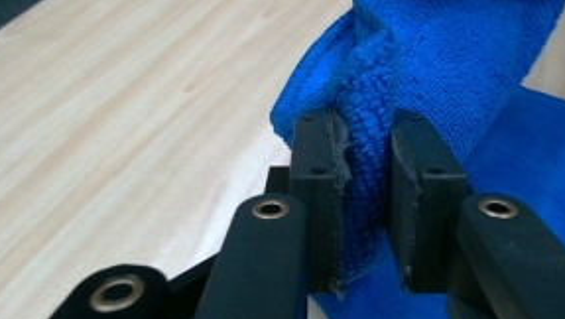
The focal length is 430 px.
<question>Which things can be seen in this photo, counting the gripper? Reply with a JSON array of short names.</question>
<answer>["cloth", "robot gripper", "table"]</answer>
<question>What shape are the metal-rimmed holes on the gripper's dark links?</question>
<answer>They are round, like small rings.</answer>
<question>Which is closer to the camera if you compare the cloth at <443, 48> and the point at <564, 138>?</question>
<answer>The cloth at <443, 48>.</answer>
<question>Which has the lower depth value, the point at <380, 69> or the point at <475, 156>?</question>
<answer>The point at <380, 69>.</answer>
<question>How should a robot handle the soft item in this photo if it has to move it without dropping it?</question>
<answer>Keep a firm grip on the bunched fabric and lift it slowly so it doesn't slip out.</answer>
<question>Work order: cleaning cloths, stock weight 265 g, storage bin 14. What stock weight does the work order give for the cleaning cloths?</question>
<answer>265 g</answer>
